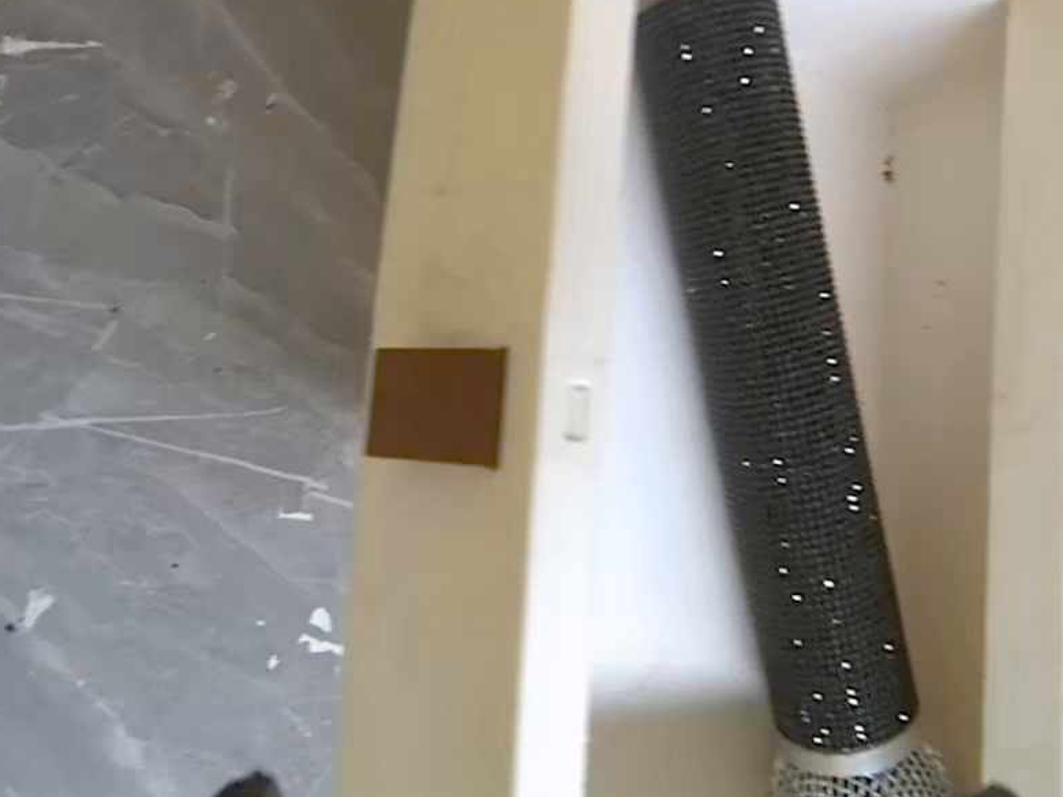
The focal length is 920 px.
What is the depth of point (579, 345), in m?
0.155
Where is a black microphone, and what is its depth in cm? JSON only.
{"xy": [786, 434], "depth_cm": 23.2}
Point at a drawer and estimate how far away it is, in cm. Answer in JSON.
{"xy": [489, 236], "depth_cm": 17.1}
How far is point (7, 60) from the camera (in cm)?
29.2
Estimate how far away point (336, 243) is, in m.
0.361
